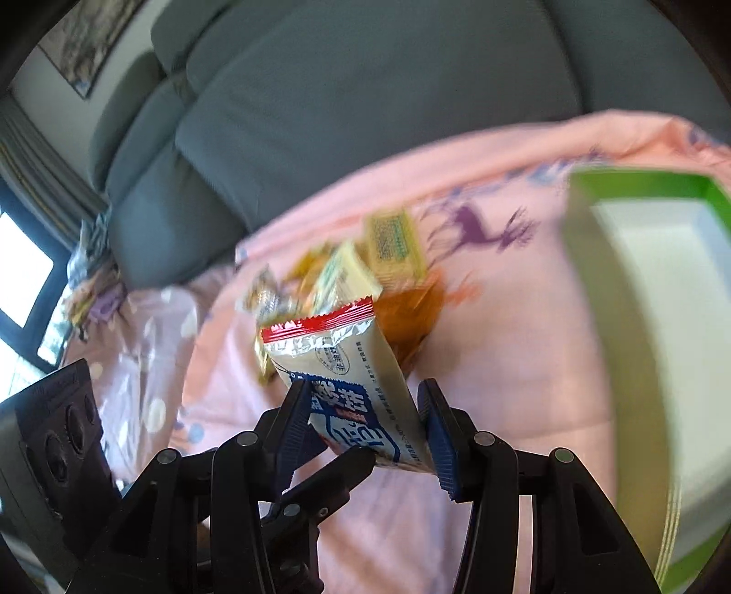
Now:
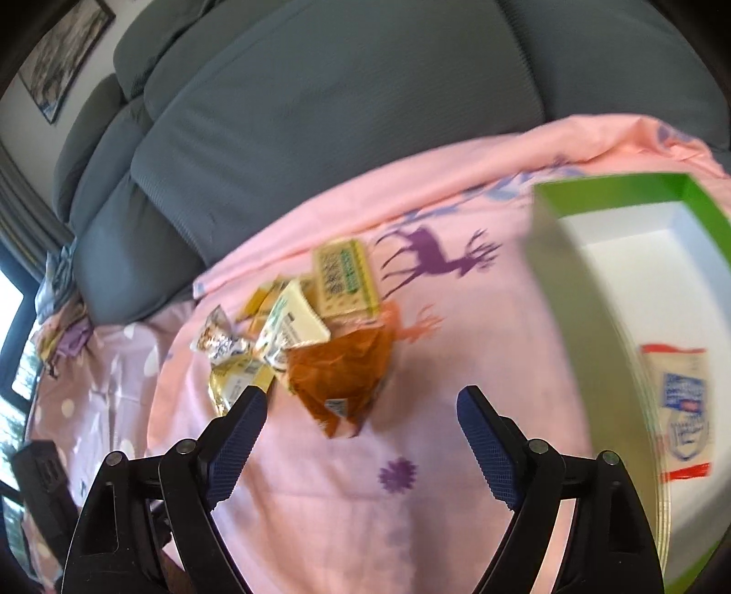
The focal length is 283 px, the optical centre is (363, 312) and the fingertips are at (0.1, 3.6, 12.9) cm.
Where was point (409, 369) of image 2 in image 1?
[452, 329]
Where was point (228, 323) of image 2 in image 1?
[275, 283]
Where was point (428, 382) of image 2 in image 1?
[469, 341]
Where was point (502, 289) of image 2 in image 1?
[539, 264]
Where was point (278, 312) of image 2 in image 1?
[331, 271]
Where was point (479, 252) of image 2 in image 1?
[518, 229]
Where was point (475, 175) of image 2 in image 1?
[518, 158]
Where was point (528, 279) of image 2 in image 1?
[563, 257]
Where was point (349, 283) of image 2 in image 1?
[399, 248]
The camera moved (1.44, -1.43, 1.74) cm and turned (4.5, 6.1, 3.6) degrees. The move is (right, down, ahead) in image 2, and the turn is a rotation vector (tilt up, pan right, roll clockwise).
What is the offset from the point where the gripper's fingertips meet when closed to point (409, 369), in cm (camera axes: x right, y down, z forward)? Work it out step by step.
Match in image 1: (452, 329)
Lens distortion: small
Without the rotation = (452, 329) rotated by (-4.5, -6.1, -3.6) degrees = (422, 346)
Parallax in y = 346 - 369 = -23 px
Pixels from centre = 346 - 312 = 34 px
Depth = (focal length * move down - pixels from centre * move ahead) / parallax = (283 * (-1.43) - 34 * 1.74) / (-23) = (-404.69 - 59.16) / (-23) = -463.85 / (-23) = 20.2 cm
Right of the camera ≈ 3.4 cm
Down from the camera ≈ 4.2 cm
Offset = (right, down, depth) - fingertips = (3.4, 4.2, 20.2) - (0.1, 3.6, 12.9) = (3.3, 0.6, 7.3) cm
Is that point where the fingertips would close? no
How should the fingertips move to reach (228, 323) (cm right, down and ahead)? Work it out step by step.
Match in image 1: (275, 283)
Lens distortion: too large to triangulate
Depth by eye ≈ 30.4 cm
Right of the camera ≈ -15.8 cm
Down from the camera ≈ 1.4 cm
Offset = (right, down, depth) - fingertips = (-15.8, 1.4, 30.4) - (0.1, 3.6, 12.9) = (-15.9, -2.2, 17.5) cm
Is that point where the fingertips would close? no
